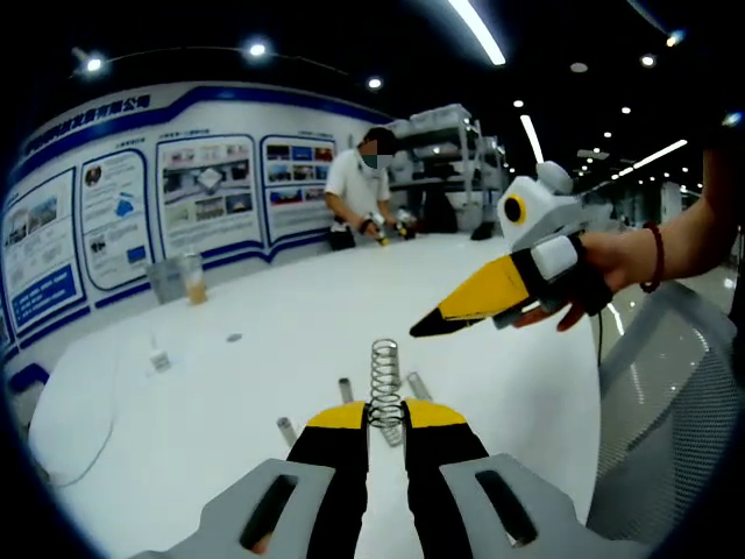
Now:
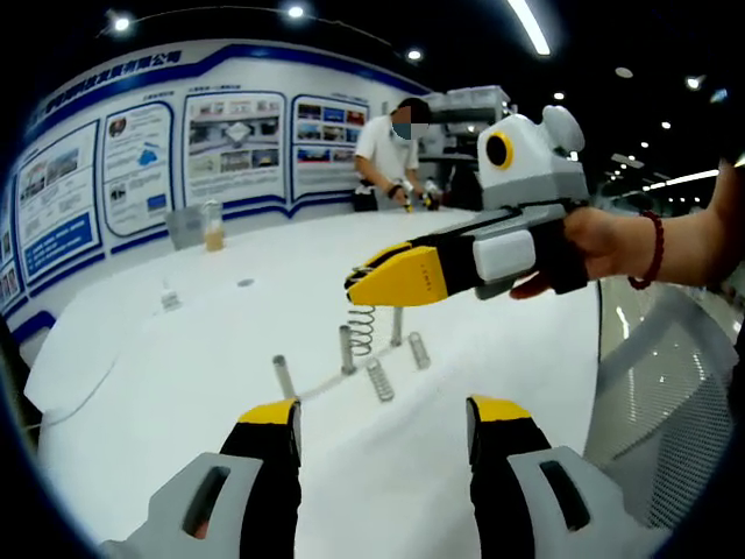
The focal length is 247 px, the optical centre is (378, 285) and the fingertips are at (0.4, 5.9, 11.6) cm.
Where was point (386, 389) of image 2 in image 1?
[395, 434]
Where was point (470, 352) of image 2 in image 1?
[473, 384]
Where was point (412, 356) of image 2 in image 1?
[413, 396]
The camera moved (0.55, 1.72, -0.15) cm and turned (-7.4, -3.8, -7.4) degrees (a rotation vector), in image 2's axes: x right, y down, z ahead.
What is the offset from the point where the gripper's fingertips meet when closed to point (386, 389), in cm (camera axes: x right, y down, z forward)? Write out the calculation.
Same point in image 1: (395, 434)
Lens distortion: too large to triangulate
Estimated depth ≈ 23.4 cm
Right of the camera ≈ 0.9 cm
Down from the camera ≈ 10.5 cm
Offset = (right, down, depth) - fingertips = (0.9, 10.5, 23.4) - (0.4, 5.9, 11.6) = (0.5, 4.6, 11.8) cm
Between the fingers? no
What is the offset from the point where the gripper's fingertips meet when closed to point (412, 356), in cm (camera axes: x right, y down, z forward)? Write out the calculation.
Same point in image 1: (413, 396)
Lens distortion: small
With the camera's turn undone = (413, 396) rotated by (7.4, 3.8, 7.4) degrees = (416, 365)
Shift in y = 365 - 356 = 9 px, too small to triangulate
Estimated depth ≈ 28.3 cm
Right of the camera ≈ 4.1 cm
Down from the camera ≈ 8.4 cm
Offset = (right, down, depth) - fingertips = (4.1, 8.4, 28.3) - (0.4, 5.9, 11.6) = (3.7, 2.5, 16.7) cm
Between the fingers? no
